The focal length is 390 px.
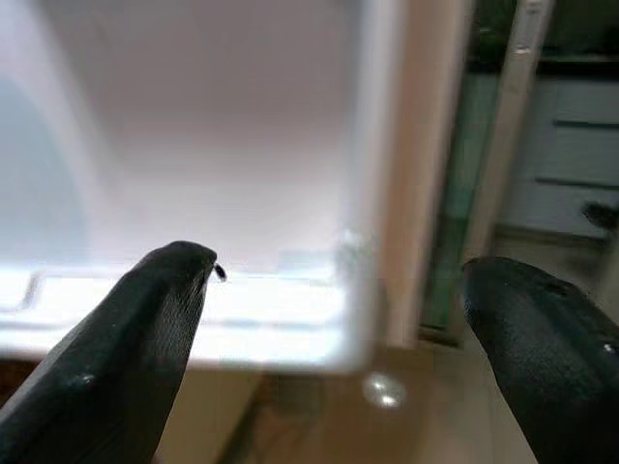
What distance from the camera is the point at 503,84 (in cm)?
80.9

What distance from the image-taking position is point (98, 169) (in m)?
0.223

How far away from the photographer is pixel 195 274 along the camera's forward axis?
89mm

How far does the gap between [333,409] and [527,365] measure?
913 mm

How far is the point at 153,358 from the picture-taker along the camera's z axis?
0.067m

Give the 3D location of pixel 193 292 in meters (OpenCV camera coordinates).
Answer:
(-0.026, 0.014, 0.087)

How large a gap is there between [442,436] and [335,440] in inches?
9.18

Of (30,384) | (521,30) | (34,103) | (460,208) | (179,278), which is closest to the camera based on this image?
(30,384)

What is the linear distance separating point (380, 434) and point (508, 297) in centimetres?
89.4

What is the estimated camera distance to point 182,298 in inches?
3.15

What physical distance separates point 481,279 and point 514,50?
855 mm

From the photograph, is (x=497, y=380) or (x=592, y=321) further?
(x=497, y=380)

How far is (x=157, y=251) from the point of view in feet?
0.288

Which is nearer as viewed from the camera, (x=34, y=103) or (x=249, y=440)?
(x=34, y=103)

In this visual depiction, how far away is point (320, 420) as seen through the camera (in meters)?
0.878

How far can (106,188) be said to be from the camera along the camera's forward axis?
0.228 meters

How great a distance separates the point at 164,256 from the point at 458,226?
3.121 feet

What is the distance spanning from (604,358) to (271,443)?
91.1cm

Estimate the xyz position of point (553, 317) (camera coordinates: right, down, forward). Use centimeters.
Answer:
(4.3, 1.6, 6.9)

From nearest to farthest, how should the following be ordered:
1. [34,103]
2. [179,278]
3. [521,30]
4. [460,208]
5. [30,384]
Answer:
[30,384] → [179,278] → [34,103] → [521,30] → [460,208]

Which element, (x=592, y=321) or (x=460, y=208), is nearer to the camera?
(x=592, y=321)

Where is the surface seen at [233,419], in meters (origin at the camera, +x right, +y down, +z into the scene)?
(-0.155, 0.388, 0.795)

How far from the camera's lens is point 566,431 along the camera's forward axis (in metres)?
0.066
